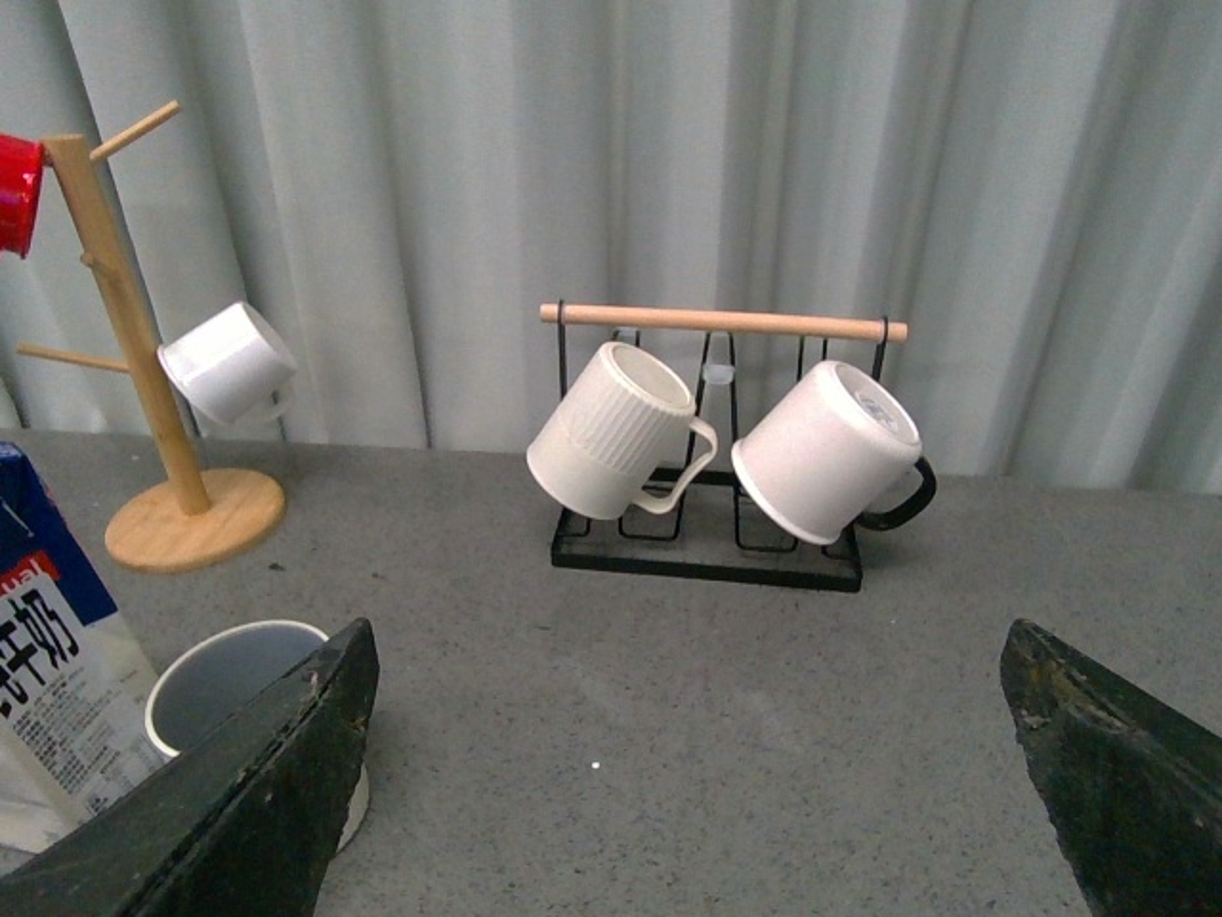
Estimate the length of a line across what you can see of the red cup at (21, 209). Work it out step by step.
Physical span ≈ 6.7 cm
Edge pixels: (21, 140), (21, 256)
Span in the image = 256 − 140 = 116 px
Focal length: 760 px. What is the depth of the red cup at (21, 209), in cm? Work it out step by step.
Depth = focal length × physical span ÷ span in the image = 760 × 6.7 ÷ 116 = 43.9 cm
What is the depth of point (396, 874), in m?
0.362
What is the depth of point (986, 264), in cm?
60.4
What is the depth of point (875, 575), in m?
0.554
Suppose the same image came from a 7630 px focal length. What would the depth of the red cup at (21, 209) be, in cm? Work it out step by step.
Depth = focal length × physical span ÷ span in the image = 7630 × 6.7 ÷ 116 = 440.7 cm
